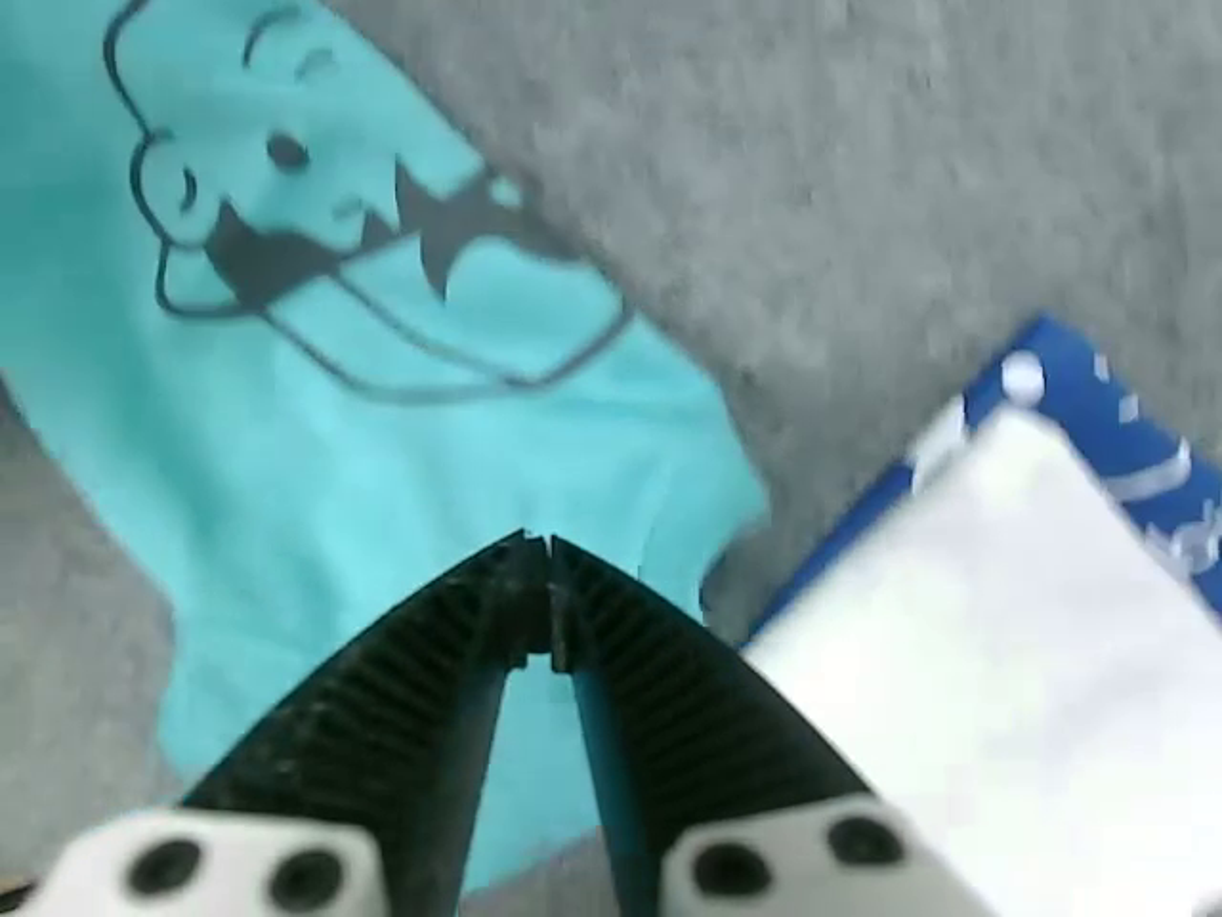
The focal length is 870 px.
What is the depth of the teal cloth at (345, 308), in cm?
22.5
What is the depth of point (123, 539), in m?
0.237
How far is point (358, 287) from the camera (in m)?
0.223
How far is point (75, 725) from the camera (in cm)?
25.3
